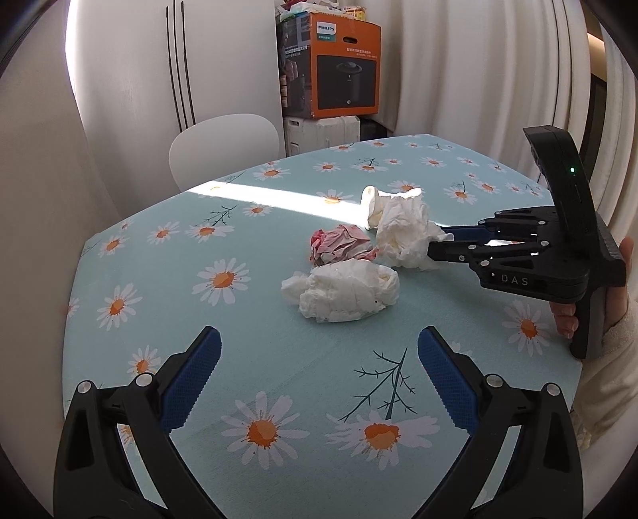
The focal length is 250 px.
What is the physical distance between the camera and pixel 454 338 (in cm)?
17.1

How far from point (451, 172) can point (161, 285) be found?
53.2 centimetres

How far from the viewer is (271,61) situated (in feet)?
2.932

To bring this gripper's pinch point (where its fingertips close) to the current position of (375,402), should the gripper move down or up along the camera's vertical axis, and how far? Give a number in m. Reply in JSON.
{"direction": "down", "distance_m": 0.059}

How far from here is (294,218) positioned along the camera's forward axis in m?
0.304

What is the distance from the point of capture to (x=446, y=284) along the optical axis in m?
0.214

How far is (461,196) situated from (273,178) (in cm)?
32.4

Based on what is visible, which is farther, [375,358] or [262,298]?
[262,298]

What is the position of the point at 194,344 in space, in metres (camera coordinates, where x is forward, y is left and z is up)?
(0.089, 0.052, -0.035)

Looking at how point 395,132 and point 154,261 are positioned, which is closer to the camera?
point 154,261

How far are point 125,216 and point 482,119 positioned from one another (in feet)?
5.440

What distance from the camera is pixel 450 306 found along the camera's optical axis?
0.641ft

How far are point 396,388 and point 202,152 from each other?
0.813m

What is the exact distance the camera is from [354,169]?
1.386 ft

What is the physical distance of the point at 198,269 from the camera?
0.239 m

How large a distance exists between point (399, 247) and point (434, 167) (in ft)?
1.119

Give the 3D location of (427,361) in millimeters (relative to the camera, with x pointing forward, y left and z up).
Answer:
(98, -50, -47)

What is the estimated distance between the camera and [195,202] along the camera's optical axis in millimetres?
354

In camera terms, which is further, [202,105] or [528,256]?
[202,105]

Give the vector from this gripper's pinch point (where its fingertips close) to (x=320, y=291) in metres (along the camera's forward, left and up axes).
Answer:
(0.044, -0.002, 0.012)

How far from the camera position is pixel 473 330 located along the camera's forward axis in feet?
0.570

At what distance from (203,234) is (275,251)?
10.8 centimetres

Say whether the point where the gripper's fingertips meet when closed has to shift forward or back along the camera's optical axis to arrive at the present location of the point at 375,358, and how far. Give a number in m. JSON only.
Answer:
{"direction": "forward", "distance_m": 0.035}

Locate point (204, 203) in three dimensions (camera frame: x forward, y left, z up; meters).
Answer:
(0.351, 0.179, 0.090)

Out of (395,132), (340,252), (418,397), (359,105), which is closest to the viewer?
(418,397)

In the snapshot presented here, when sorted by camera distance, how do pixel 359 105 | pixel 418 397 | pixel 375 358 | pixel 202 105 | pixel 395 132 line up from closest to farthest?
1. pixel 418 397
2. pixel 375 358
3. pixel 202 105
4. pixel 359 105
5. pixel 395 132

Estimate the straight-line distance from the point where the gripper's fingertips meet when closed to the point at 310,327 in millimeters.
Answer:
60
